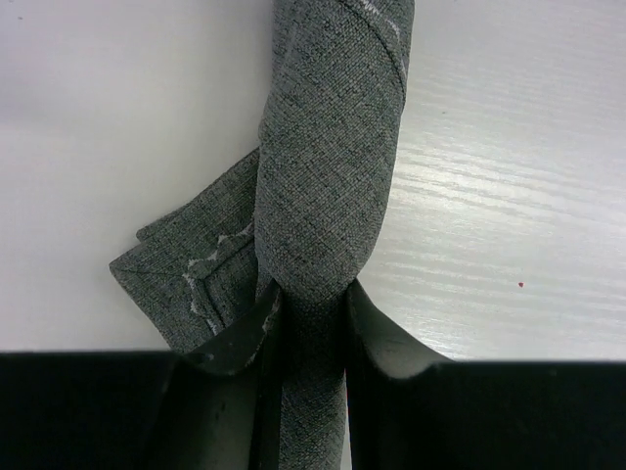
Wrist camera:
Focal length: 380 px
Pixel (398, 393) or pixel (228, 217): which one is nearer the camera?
Pixel (398, 393)
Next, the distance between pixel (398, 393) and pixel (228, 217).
4.7 inches
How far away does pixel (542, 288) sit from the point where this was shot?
6.3 inches
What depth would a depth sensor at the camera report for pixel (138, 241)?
6.2 inches
